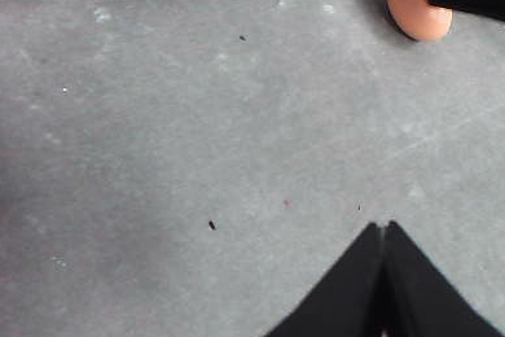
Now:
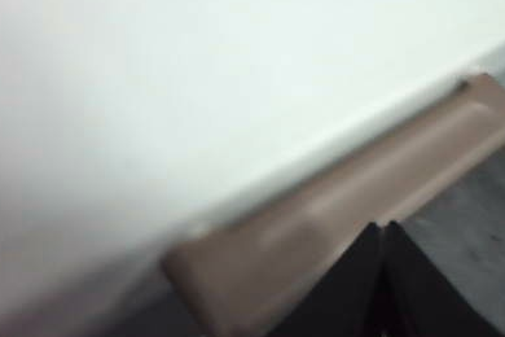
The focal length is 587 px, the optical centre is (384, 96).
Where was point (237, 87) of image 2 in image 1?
out of view
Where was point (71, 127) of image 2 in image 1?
out of view
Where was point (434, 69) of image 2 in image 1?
out of view
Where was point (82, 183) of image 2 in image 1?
out of view
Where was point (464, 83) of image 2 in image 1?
out of view
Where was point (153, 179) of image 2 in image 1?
out of view
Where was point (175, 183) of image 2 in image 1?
out of view
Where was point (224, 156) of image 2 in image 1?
out of view
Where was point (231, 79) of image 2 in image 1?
out of view
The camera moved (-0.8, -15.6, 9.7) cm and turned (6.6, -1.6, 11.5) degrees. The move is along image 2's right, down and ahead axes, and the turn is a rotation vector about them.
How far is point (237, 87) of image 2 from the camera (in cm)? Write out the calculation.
Same point in image 1: out of view, so can't triangulate
Depth ~ 16.5 cm
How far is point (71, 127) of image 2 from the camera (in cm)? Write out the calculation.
Same point in image 1: out of view, so can't triangulate
Depth ~ 14.1 cm
